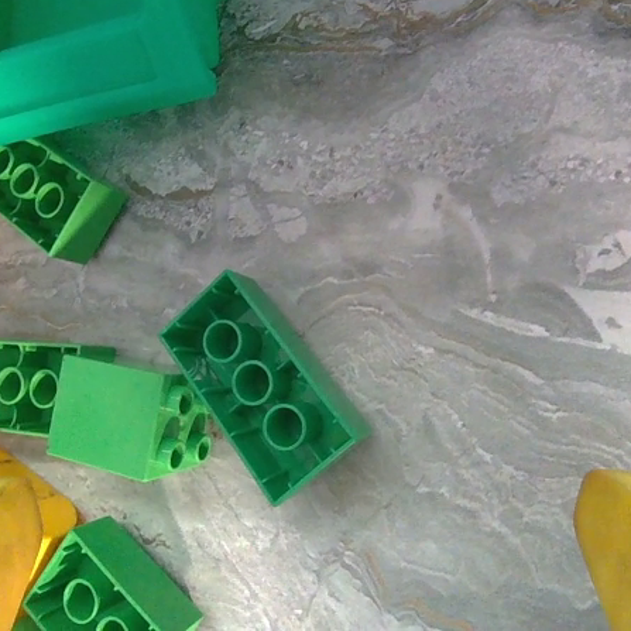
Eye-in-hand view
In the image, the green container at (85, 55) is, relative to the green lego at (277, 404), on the left.
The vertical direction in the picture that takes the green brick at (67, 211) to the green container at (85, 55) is up.
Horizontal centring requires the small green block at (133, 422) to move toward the right.
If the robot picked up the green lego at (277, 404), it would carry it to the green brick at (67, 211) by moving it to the left in the frame.
